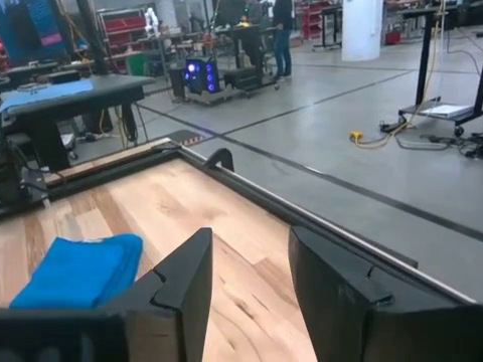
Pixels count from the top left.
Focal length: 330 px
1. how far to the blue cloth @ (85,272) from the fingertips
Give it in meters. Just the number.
0.401
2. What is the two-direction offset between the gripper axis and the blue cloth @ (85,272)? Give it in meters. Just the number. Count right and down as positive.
(-0.194, 0.215)
